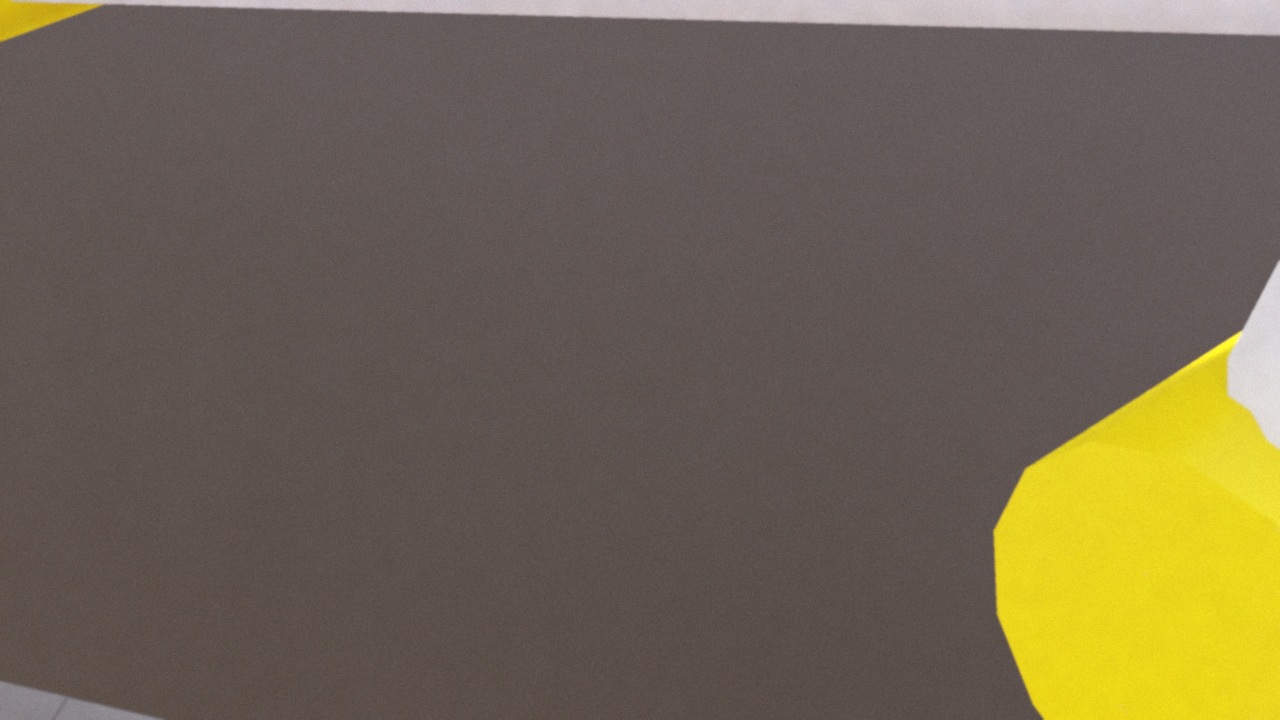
[request] Check whether the distance from the camera to point (171, 192) exceeds 110 centimetres.
[a] No
[b] Yes
[reply] a
[request] Does point (1157, 489) lie beyond 20 centimetres of the camera?
[a] Yes
[b] No
[reply] a
[request] I need the actual distance from point (1157, 489) to point (171, 192), not the on-screen one.
[a] 51.5 centimetres
[b] 27.8 centimetres
[c] 95.3 centimetres
[reply] a
[request] What's the distance from my viewpoint to point (1047, 45)?
[a] 61.7 centimetres
[b] 31.1 centimetres
[c] 15.7 centimetres
[reply] a
[request] What's the depth to point (1116, 702)?
[a] 60.3 centimetres
[b] 30.0 centimetres
[reply] b
[request] Which has the lower depth value, point (1088, 458) or point (1146, 42)?
[a] point (1088, 458)
[b] point (1146, 42)
[reply] a
[request] How much distance separates the camera from point (1244, 6)?
[a] 23.5 centimetres
[b] 33.2 centimetres
[c] 16.7 centimetres
[d] 11.8 centimetres
[reply] a
